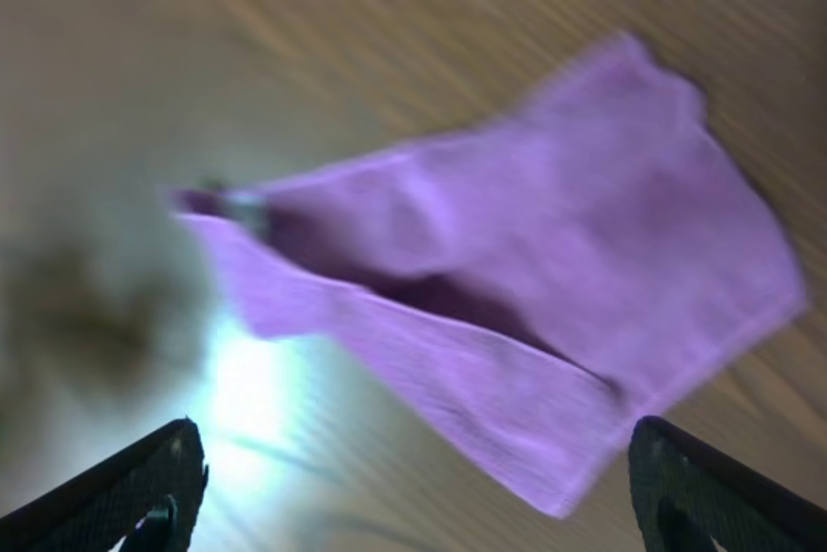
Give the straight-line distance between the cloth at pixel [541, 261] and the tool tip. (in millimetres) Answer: about 201 millimeters
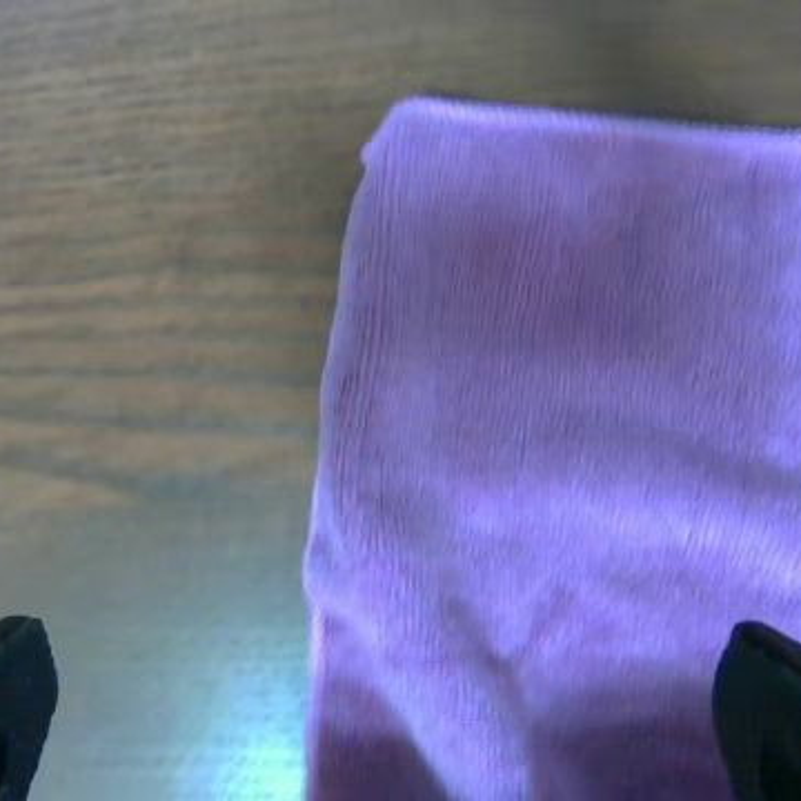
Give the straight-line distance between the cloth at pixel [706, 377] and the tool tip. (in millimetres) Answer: about 148 millimeters
